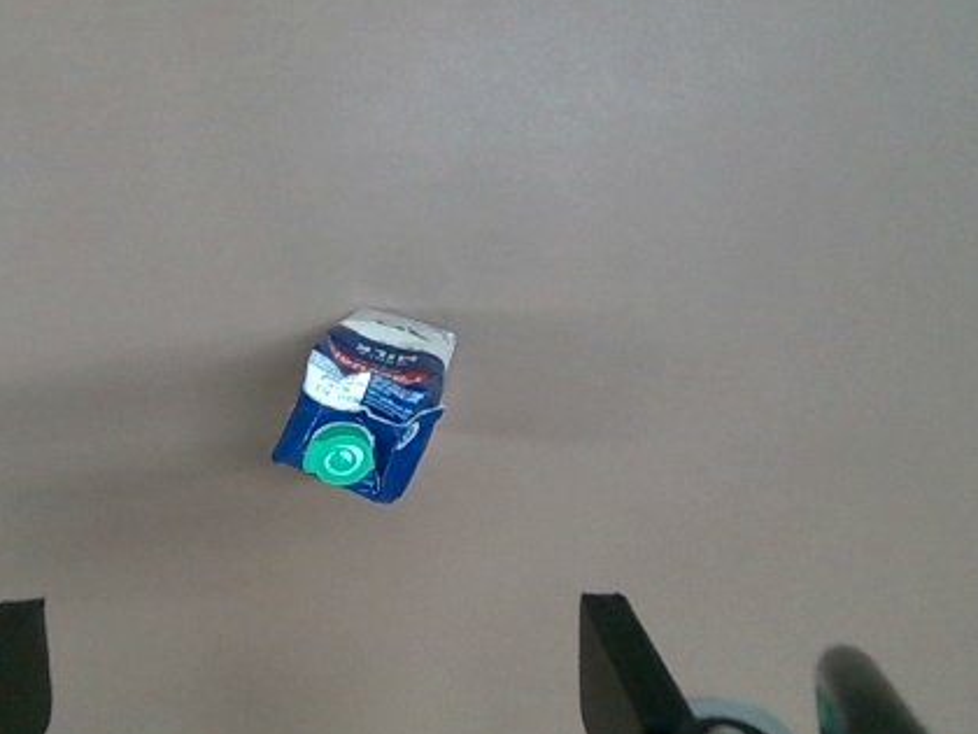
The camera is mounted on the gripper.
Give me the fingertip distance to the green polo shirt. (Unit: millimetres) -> no green polo shirt in this image
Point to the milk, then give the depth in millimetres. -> x=369, y=422, 470 mm
